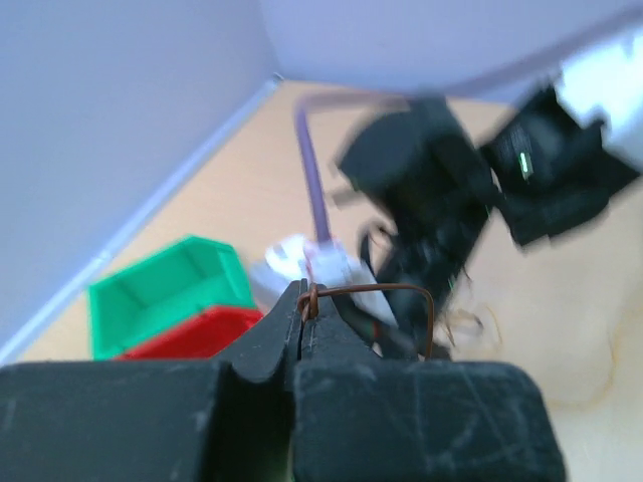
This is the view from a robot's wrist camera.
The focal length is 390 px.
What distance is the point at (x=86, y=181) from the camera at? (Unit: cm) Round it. That's 58 cm.
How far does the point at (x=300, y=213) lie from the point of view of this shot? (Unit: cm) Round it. Maybe 60 cm.
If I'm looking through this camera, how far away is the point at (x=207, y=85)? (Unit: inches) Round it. Somewhere near 29 in.
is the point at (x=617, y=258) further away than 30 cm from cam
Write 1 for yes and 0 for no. 1
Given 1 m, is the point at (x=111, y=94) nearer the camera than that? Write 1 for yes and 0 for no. 1
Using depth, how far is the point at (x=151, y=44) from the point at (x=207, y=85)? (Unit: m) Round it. The distance is about 0.13 m.
